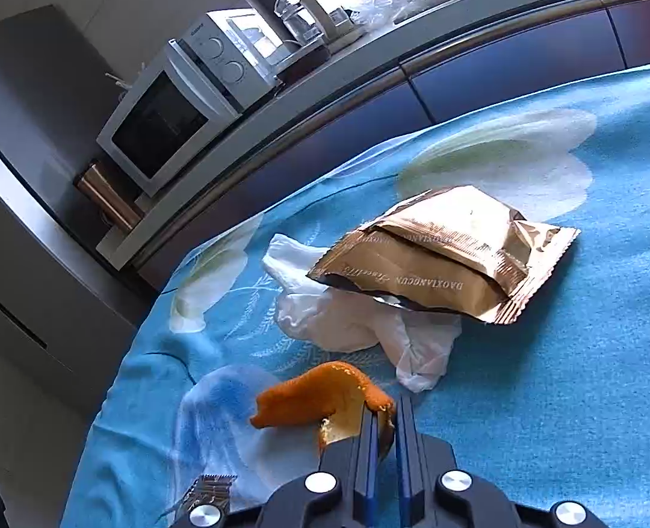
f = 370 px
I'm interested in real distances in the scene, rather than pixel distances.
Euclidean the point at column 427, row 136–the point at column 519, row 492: 0.242 m.
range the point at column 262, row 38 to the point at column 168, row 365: 0.815 m.
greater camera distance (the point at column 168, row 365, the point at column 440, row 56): The point at column 440, row 56.
